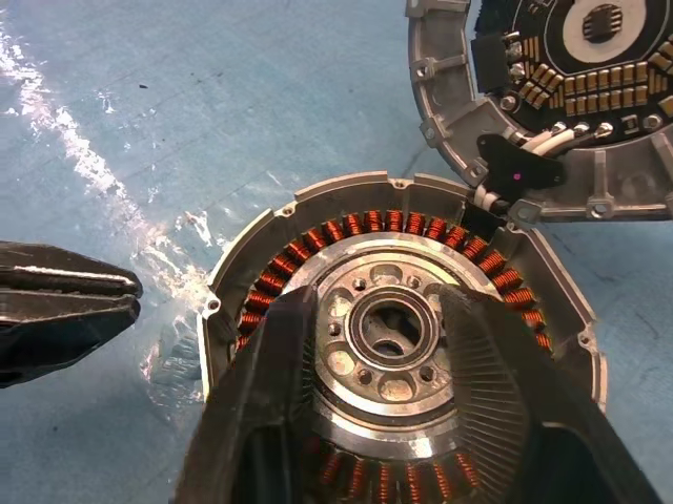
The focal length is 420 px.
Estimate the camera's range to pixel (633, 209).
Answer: Roughly 9.9 cm.
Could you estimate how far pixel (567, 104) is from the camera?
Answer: Maybe 10.3 cm.
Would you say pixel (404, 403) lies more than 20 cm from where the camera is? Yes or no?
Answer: No.
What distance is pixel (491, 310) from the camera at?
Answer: Maybe 8.1 cm.
